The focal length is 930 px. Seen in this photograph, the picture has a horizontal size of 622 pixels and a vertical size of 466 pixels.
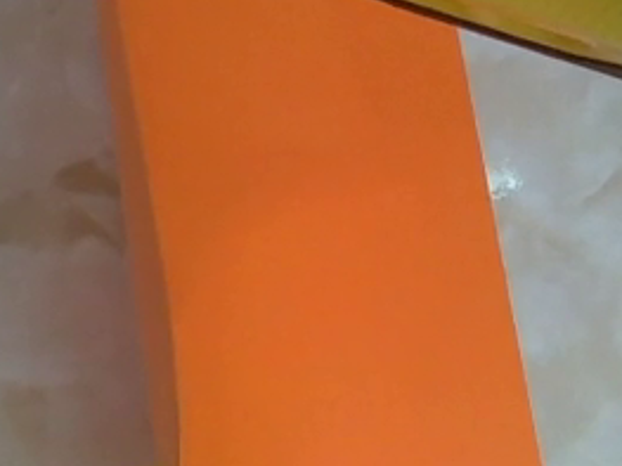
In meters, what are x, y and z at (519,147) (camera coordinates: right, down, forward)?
(0.048, -0.020, 0.229)

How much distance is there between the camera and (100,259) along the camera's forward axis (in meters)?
0.19

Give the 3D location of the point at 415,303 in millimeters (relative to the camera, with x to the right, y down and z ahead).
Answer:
(21, 14, 198)

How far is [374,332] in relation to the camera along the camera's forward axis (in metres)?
0.19

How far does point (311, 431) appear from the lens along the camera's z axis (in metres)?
0.18

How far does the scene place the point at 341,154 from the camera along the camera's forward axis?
0.617 ft

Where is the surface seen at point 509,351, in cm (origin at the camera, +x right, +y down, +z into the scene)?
(4.2, 2.5, 21.2)

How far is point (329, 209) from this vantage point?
0.614 feet

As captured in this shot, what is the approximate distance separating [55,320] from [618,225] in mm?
137

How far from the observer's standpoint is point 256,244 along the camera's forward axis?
0.18 m

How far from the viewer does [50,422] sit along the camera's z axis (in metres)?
0.19

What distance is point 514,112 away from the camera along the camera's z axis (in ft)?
0.75

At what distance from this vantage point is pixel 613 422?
0.23 m
